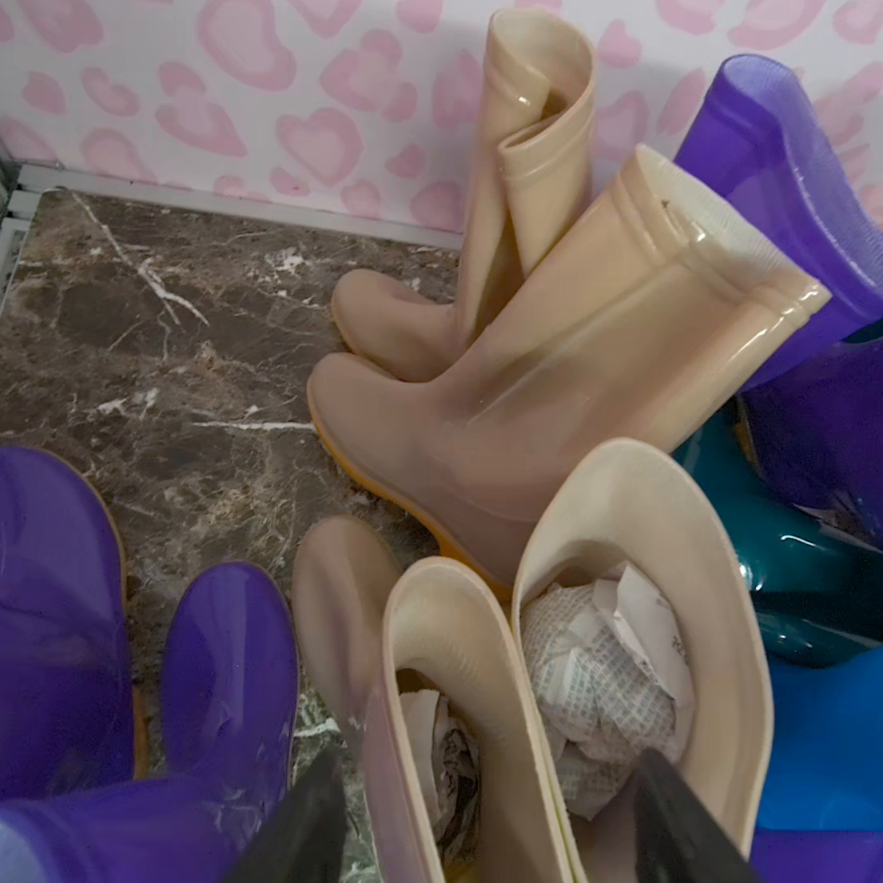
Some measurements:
Need to align with the purple rain boot at 757,152: what's my horizontal and vertical correction, in mm? Roughly is fine.
150 right; 102 up

Tell me whether the tall beige rubber boot at 662,299 is above or below the gripper axis in the wrist view, and how far. (Unit: mm) Roughly is fine.
37 up

What's the remaining forward stroke to the beige rain boot at 630,508, in mm? Roughly is fine. Just the number.
128

Is the beige rain boot at 630,508 left or right of the gripper, and by how much, in mm? Roughly is fine.
59 right

